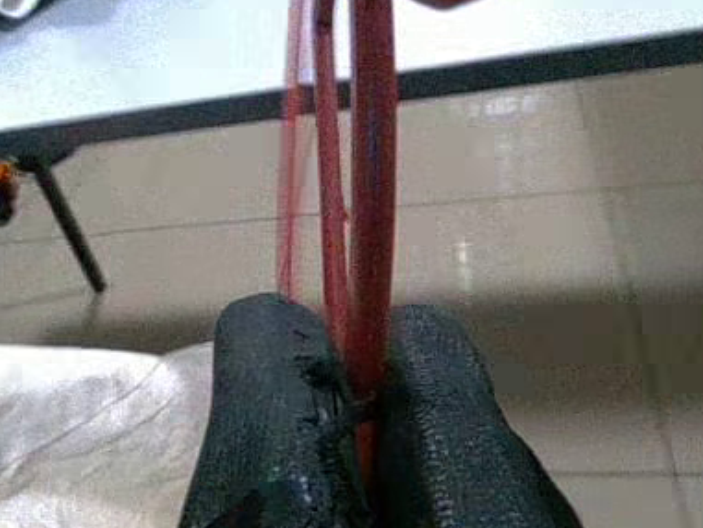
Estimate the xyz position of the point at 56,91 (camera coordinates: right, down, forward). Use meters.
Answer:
(-0.172, -0.100, 0.424)

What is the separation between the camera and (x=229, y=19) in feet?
1.452

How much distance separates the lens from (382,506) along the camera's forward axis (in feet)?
0.216

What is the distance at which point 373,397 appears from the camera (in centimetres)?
7.8

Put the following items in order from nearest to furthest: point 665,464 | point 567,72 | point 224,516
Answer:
point 224,516 < point 567,72 < point 665,464

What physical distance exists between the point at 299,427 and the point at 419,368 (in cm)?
1.6

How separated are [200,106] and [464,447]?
13.69 inches

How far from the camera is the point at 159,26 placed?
0.454 metres

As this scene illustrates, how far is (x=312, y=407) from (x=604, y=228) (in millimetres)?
1175

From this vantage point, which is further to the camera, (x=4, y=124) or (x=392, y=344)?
(x=4, y=124)

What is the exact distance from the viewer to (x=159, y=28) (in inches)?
17.78

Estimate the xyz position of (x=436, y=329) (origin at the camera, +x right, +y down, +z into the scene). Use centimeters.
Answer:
(0.9, 0.7, 8.2)

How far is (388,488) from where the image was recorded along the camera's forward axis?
0.218ft

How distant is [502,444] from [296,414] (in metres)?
0.018

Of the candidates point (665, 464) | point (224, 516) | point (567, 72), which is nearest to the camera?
point (224, 516)

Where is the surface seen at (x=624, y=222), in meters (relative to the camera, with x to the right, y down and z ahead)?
(0.411, -0.062, 1.175)

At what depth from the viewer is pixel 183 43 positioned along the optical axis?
0.432m

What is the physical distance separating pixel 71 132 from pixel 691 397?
82.4 cm

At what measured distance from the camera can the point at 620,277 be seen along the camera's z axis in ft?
3.608

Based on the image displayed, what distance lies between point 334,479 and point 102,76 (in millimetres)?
411

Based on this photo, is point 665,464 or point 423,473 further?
point 665,464

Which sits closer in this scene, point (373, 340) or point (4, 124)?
point (373, 340)

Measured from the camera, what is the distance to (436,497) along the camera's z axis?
0.201ft
